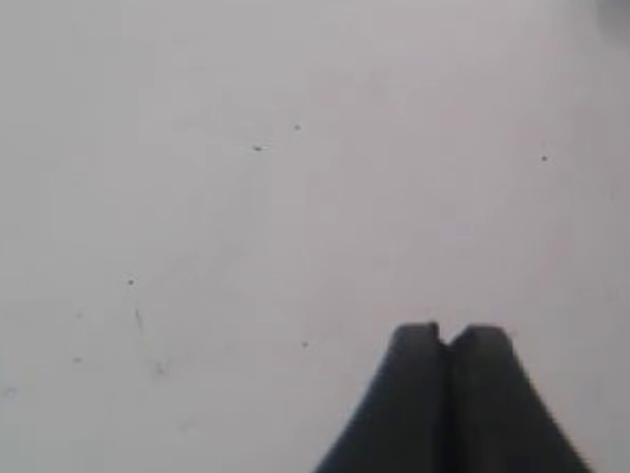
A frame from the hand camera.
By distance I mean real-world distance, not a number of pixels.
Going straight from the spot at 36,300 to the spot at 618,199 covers 17 centimetres.
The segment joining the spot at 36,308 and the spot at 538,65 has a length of 18 centimetres.
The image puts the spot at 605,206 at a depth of 30 centimetres.
